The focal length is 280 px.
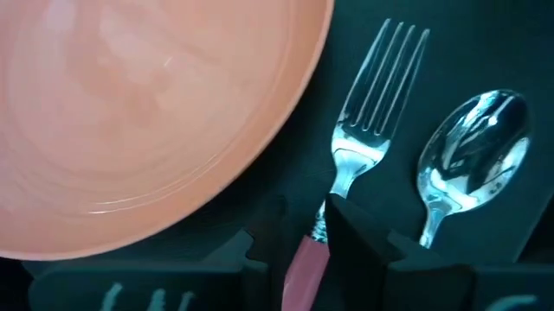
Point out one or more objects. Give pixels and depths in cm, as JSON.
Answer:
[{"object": "fork", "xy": [367, 104], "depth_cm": 13.9}, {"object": "spoon", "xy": [472, 160], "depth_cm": 12.3}]

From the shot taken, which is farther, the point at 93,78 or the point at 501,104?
the point at 93,78

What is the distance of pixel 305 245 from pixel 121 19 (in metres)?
0.17

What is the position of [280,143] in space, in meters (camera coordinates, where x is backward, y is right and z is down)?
(-0.144, 0.001, -0.007)

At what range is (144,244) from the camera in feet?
0.48

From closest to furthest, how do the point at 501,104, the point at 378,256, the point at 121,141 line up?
the point at 378,256, the point at 501,104, the point at 121,141

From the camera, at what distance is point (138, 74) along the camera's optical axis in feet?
0.53

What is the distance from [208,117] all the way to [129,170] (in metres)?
0.05

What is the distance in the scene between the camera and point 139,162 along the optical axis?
150mm

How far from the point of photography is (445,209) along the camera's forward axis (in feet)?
0.40

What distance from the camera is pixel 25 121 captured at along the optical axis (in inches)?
6.55

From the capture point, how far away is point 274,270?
67 millimetres

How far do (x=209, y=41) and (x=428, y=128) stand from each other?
12.3cm

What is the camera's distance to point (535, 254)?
0.371 ft

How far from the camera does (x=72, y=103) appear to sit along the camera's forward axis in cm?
16.5

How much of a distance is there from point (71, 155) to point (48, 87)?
0.05 metres

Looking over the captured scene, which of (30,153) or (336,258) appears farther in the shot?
(30,153)

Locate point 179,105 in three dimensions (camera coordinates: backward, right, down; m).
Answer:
(-0.153, -0.054, -0.028)
